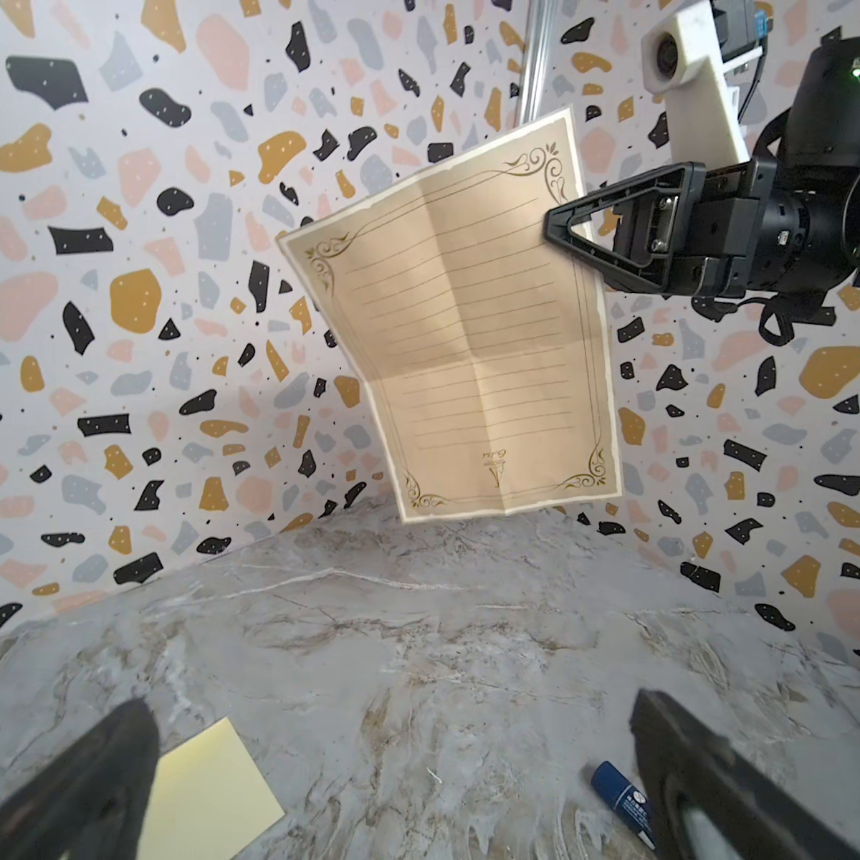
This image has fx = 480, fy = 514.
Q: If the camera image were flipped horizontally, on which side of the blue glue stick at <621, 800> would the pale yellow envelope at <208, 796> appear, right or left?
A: Right
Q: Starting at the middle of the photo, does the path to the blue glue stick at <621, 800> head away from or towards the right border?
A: Towards
